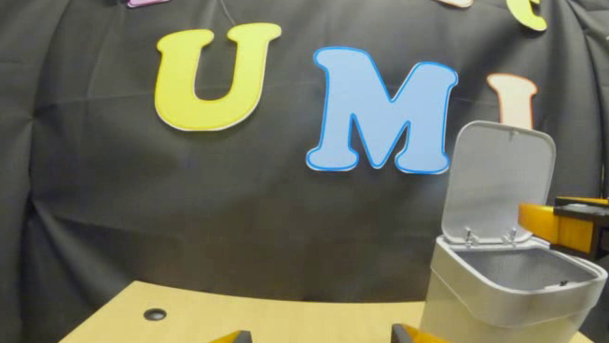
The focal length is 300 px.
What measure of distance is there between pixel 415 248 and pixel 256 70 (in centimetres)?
62.0

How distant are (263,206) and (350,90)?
355 mm

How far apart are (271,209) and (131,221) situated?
38.3 centimetres

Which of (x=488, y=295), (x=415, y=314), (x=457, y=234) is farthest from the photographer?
(x=415, y=314)

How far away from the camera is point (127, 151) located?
0.664 metres

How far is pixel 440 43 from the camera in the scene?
2.087 ft

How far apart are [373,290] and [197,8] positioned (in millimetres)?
957

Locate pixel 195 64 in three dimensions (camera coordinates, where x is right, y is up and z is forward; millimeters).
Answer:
(-263, 298, 651)

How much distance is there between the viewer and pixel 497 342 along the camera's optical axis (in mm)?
224

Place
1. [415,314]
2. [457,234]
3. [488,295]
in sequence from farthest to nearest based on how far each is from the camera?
1. [415,314]
2. [457,234]
3. [488,295]

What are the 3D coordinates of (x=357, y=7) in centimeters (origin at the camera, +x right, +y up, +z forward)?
(12.7, 46.8, 63.6)

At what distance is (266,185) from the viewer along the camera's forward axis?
67.1 centimetres

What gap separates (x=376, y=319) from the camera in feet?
1.963

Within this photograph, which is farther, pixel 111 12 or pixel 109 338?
pixel 111 12

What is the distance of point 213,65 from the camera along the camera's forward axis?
25.86 inches

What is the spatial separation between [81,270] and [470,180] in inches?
41.09

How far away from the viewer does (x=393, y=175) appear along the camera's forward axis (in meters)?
0.670

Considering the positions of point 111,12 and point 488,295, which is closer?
point 488,295

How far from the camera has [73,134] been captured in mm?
658

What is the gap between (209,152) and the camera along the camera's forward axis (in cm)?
66.4

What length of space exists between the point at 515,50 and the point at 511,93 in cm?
18.6

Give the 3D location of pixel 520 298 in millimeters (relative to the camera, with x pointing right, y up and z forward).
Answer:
(220, -140, 217)
